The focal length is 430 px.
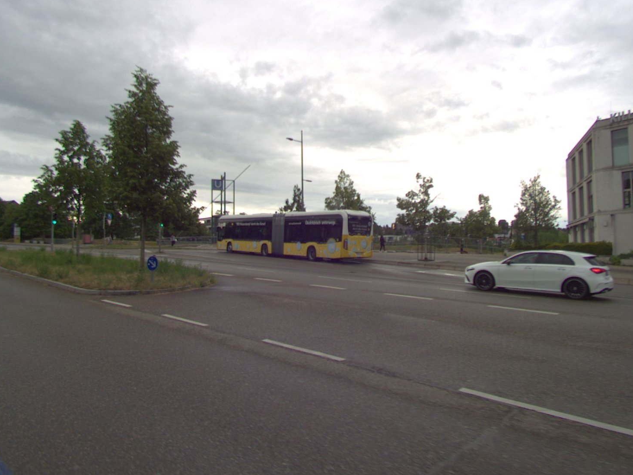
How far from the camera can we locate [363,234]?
90.5 feet

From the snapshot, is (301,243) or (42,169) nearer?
(42,169)

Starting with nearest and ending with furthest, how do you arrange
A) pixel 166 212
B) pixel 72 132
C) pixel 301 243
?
1. pixel 166 212
2. pixel 72 132
3. pixel 301 243

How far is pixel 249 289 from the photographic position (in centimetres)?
1296

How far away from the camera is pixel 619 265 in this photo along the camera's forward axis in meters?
12.3

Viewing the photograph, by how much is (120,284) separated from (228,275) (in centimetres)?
634

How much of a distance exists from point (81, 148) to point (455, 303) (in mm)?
18192

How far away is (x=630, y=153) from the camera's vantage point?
39168 millimetres

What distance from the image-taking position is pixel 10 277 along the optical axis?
54.4ft

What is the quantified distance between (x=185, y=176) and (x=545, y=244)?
26.7m

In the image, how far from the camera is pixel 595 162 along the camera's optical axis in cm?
4127

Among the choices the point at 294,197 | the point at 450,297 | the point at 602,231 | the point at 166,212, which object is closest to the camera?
the point at 450,297

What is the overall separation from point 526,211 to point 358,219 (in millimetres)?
13989

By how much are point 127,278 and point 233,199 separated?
5689 cm

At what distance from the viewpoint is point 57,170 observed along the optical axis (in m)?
19.3

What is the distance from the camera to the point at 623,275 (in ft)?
39.8

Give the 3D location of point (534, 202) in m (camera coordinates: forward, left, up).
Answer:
(31.64, -16.00, 2.53)

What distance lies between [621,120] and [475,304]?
39749 millimetres

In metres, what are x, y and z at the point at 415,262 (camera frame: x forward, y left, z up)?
(27.41, -6.24, -1.53)

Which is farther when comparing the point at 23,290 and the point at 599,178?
the point at 599,178

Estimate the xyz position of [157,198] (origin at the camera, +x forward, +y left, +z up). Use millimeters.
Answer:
(14577, 5393, 1300)

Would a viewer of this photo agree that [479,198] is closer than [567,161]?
Yes

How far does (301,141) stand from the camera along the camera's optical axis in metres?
36.9
